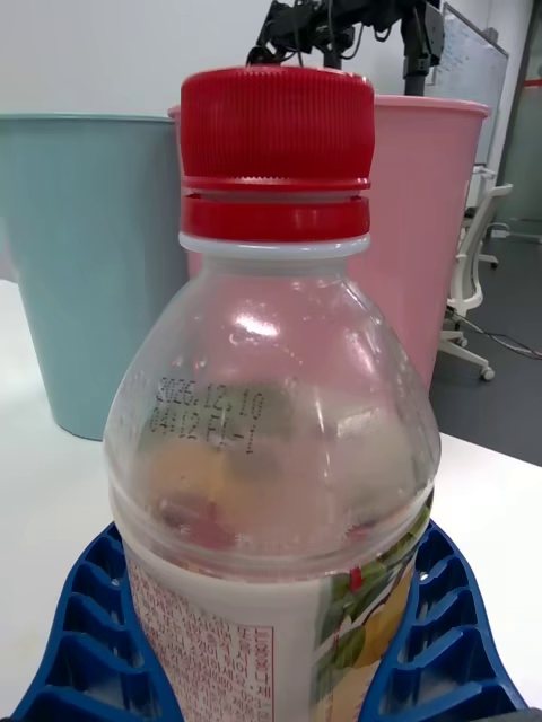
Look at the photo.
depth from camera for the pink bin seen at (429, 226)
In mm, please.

195

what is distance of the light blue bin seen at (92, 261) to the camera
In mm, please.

275

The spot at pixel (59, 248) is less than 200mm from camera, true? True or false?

false

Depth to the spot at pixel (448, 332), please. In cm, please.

245

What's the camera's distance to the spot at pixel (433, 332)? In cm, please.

24

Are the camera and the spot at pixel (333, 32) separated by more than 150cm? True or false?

false

